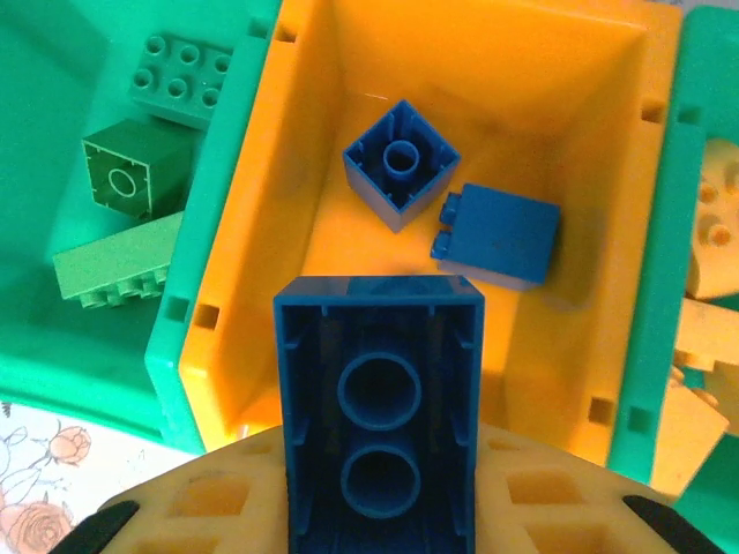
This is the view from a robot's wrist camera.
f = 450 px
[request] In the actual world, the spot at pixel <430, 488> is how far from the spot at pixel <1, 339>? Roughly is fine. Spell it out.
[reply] One hundred eighty-eight millimetres.
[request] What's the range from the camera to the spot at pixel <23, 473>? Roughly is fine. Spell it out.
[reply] Two hundred four millimetres.
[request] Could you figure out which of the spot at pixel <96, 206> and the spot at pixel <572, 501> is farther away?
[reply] The spot at pixel <96, 206>.
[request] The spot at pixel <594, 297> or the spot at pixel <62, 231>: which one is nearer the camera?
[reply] The spot at pixel <594, 297>.
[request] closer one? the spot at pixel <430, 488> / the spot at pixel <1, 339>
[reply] The spot at pixel <430, 488>.
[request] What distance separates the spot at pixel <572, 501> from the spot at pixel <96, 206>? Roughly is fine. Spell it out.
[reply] Two hundred thirty millimetres.
